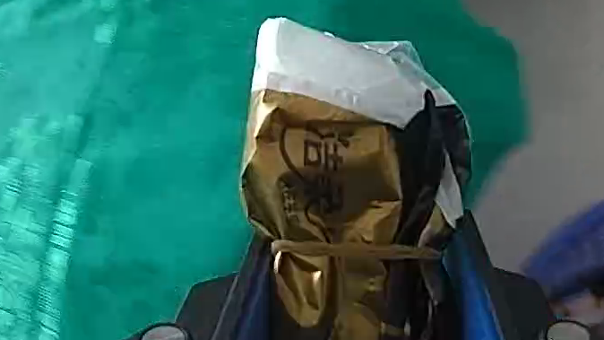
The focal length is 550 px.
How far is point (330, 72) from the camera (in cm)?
10.7
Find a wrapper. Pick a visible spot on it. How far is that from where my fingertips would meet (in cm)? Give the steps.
Where the fingertips would meet: pixel (364, 257), depth ~ 12.9 cm
Wrapper: pixel (358, 147), depth ~ 10.4 cm
Forward = object depth - fingertip depth = 10.4 - 12.9 = -2.5 cm
Right of the fingertips ~ -0.1 cm
Down from the fingertips ~ -2.8 cm
Total distance = sqrt(forward**2 + right**2 + down**2) = sqrt((-2.5)**2 + (-0.1)**2 + (-2.8)**2) = 3.8 cm
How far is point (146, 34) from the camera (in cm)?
26.0
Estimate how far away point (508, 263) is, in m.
0.607
